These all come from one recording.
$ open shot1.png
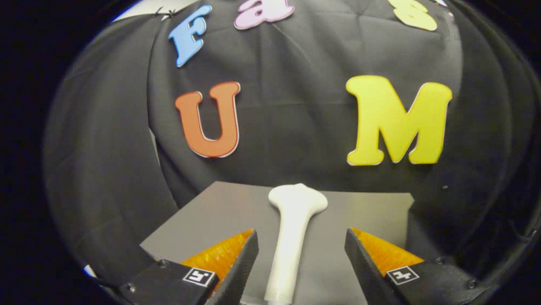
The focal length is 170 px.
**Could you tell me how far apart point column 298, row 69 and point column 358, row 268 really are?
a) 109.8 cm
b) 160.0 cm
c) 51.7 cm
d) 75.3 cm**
c)

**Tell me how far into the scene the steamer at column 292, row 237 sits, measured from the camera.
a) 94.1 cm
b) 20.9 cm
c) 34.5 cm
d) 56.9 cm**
b)

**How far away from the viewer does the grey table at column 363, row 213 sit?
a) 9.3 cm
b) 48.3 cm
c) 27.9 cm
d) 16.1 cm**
c)

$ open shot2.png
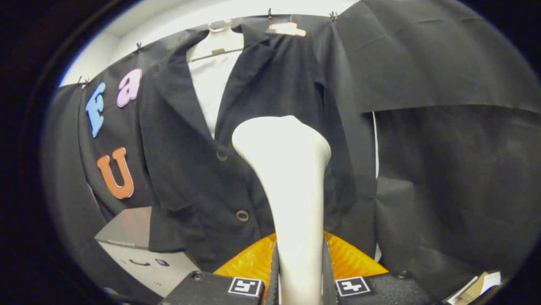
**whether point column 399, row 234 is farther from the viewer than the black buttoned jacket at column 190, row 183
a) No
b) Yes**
b)

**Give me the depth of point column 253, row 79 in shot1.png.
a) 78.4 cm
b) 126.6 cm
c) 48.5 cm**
c)

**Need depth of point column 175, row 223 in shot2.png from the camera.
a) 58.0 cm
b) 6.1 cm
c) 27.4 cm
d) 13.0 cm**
c)

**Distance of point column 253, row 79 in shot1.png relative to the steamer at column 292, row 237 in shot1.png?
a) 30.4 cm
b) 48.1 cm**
b)

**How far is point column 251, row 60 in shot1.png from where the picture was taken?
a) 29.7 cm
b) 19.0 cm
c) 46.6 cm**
c)

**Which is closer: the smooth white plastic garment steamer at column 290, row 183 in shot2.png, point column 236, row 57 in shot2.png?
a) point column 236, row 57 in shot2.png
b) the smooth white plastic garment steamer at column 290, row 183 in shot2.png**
b)

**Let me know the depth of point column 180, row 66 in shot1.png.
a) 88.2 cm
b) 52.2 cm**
b)

